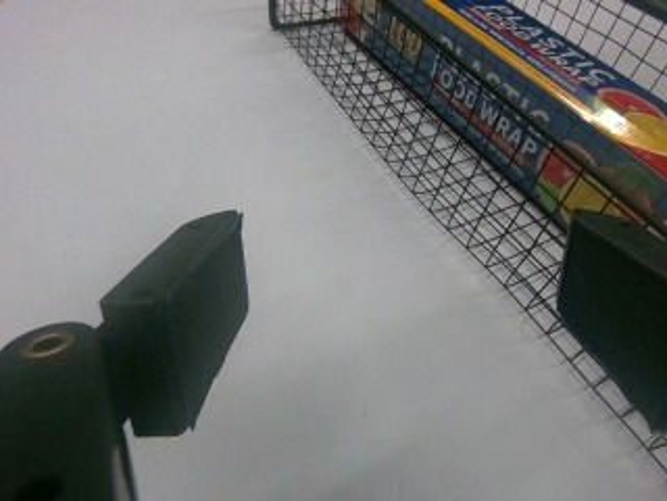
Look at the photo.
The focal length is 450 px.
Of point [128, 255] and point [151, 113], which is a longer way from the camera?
point [151, 113]
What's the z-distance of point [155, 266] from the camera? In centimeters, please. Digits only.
8.0
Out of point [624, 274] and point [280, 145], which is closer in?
point [624, 274]
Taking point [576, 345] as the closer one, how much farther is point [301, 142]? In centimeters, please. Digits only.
7.3
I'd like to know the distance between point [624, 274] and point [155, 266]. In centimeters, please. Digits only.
8.5
